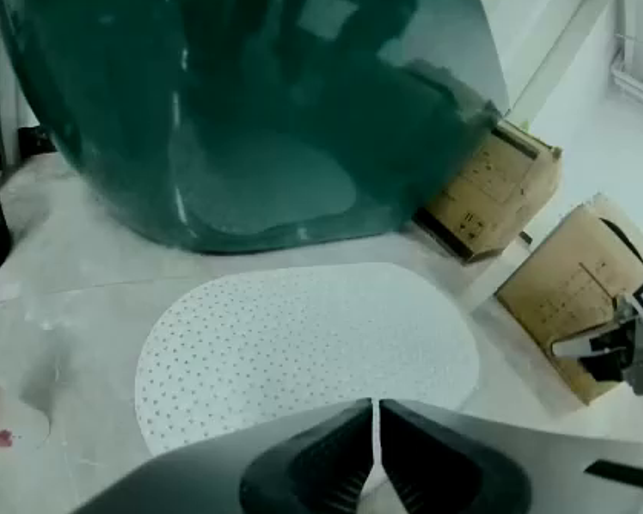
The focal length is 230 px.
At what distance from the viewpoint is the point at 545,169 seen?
557 mm

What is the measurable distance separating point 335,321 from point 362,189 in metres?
0.289

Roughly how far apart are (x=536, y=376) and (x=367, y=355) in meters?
0.606

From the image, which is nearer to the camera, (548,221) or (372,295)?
(372,295)

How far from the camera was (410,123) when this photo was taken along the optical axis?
0.398 m

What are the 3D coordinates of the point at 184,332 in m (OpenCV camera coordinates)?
(-0.200, 0.103, 0.315)

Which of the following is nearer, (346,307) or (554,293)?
(346,307)

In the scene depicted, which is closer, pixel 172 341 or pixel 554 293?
pixel 172 341

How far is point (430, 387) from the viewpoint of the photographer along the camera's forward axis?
1.205 feet

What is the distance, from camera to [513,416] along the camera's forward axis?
1.134ft

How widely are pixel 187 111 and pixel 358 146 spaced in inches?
10.53

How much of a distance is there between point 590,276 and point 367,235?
2.558 feet

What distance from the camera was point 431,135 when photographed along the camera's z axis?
454mm

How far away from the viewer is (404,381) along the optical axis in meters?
0.364

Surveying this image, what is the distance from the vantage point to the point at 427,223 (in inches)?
39.06

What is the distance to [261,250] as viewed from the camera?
509 millimetres

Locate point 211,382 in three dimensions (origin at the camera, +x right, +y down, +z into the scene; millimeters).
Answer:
(-148, 156, 272)

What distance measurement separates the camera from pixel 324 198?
1.523ft

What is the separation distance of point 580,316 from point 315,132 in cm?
96.9

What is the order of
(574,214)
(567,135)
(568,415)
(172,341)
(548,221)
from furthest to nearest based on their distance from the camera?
(548,221) → (567,135) → (574,214) → (568,415) → (172,341)

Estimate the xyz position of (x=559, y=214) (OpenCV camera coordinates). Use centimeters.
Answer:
(323.6, -71.5, 220.3)

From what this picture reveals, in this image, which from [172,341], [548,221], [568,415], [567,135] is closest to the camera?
[172,341]

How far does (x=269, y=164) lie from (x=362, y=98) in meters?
0.169
